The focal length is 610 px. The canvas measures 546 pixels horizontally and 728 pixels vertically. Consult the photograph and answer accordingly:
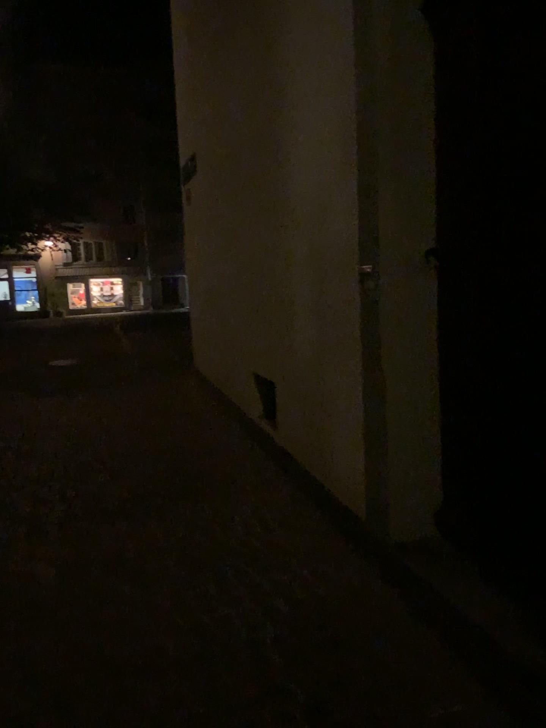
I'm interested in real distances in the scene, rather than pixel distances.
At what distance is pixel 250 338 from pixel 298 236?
1.35 metres

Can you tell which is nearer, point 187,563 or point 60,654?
point 60,654

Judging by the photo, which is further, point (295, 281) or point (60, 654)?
point (295, 281)

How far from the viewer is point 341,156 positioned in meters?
2.83

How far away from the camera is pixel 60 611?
262 cm

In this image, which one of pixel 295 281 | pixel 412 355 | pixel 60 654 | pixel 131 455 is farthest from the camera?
pixel 131 455

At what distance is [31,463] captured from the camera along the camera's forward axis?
15.1ft

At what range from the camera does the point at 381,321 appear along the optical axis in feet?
8.65

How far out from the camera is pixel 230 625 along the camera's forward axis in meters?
2.46

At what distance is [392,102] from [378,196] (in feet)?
1.24

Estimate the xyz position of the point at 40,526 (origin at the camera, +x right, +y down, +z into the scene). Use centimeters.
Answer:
(-133, 98, 348)

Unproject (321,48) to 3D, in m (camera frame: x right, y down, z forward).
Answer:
(0.24, -1.49, 2.93)

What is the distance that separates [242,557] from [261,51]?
310cm

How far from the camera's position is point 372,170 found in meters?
2.53

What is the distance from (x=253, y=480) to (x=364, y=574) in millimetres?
1345

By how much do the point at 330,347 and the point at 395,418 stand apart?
64 cm

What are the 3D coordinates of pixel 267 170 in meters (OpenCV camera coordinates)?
(-0.03, -1.24, 4.04)

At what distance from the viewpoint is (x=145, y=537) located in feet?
10.7

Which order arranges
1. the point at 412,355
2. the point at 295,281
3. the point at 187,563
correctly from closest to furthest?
the point at 412,355 → the point at 187,563 → the point at 295,281

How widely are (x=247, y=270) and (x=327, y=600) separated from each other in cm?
272

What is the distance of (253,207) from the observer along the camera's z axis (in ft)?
14.5

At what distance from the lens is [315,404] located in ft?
11.4

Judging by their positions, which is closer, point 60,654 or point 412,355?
point 60,654
